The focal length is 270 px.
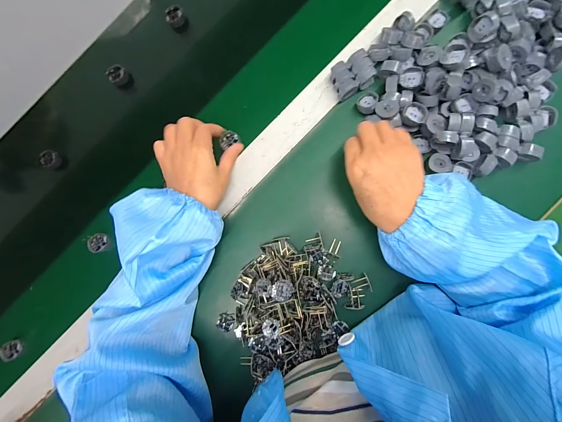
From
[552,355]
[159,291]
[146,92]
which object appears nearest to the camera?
[552,355]

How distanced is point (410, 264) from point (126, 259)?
29.9cm

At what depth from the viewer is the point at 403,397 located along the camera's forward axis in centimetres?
22.0

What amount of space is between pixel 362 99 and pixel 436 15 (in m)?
0.151

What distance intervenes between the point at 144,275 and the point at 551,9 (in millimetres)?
586

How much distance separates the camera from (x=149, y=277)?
0.295 m

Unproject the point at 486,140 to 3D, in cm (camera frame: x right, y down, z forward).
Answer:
(25.8, -8.8, 34.6)

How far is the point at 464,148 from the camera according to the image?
0.329 m

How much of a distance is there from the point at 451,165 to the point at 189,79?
29.87 inches

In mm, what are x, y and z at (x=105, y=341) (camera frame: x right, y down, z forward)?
(-186, 138, 283)

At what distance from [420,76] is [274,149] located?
20.8cm

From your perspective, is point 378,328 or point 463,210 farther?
point 378,328

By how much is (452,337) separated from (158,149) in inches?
15.13

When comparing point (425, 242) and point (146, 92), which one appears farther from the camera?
point (146, 92)

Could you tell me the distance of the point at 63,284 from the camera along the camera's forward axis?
0.434 metres

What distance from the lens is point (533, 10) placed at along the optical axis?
1.130 ft

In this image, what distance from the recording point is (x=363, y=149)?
0.299 metres

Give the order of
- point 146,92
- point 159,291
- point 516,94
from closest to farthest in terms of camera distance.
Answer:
point 159,291 < point 516,94 < point 146,92

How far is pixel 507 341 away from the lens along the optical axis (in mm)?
214

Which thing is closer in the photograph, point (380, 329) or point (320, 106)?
point (380, 329)

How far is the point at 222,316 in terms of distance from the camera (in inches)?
14.53

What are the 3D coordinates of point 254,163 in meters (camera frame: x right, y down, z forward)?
(-0.038, -0.067, 0.383)

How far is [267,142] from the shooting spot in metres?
0.385
